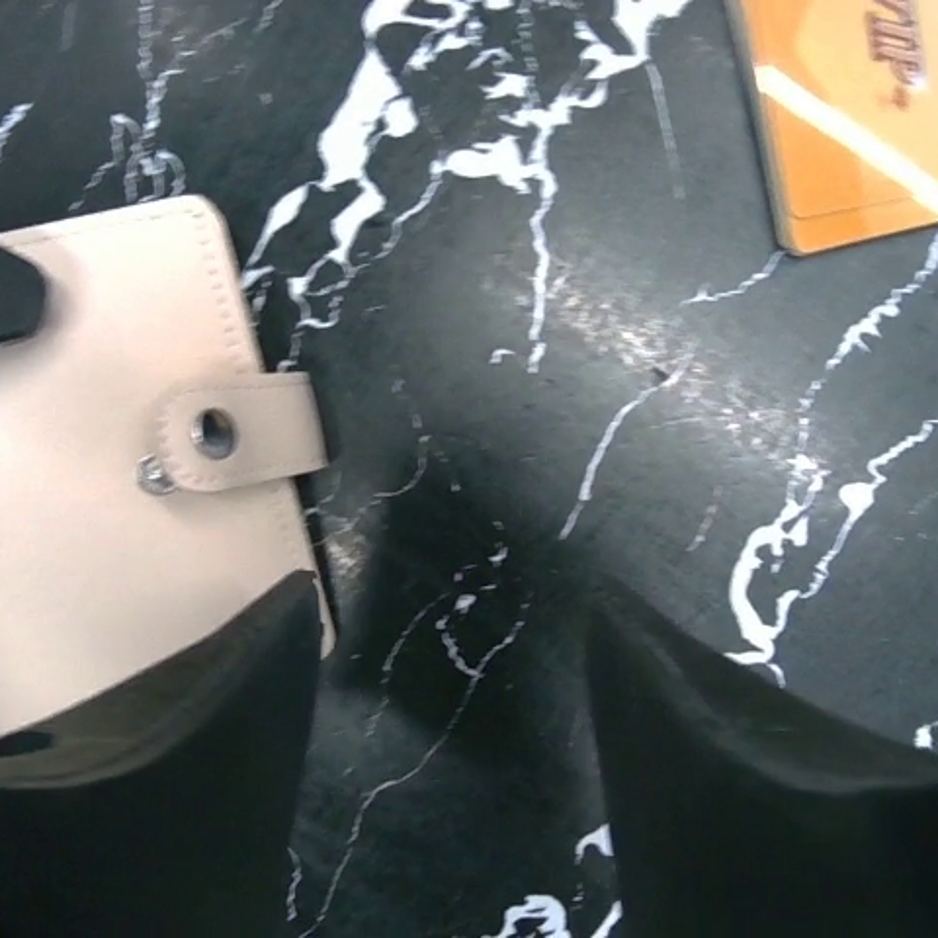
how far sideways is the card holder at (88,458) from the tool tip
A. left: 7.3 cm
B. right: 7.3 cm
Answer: A. left: 7.3 cm
